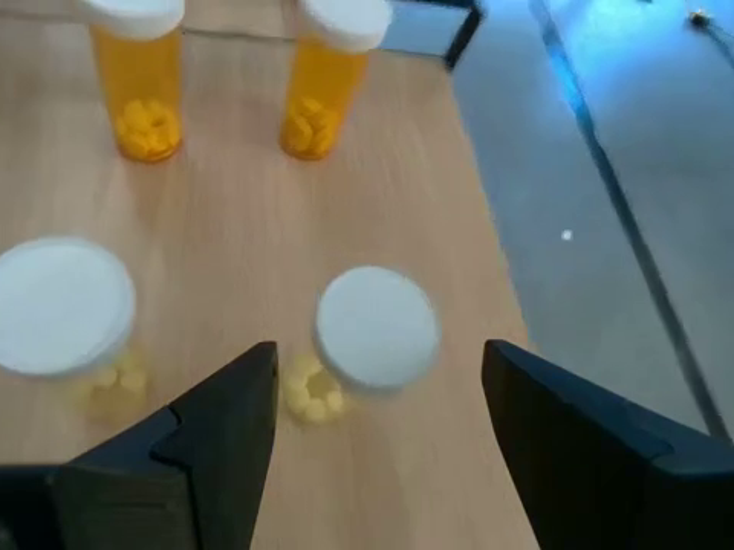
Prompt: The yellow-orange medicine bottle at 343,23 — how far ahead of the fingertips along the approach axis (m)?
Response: 0.057

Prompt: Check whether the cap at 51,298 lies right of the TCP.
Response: no

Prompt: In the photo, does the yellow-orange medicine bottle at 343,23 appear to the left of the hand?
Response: yes

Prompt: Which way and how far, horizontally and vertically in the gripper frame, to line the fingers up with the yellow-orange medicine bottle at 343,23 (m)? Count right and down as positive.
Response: (-0.010, -0.073)

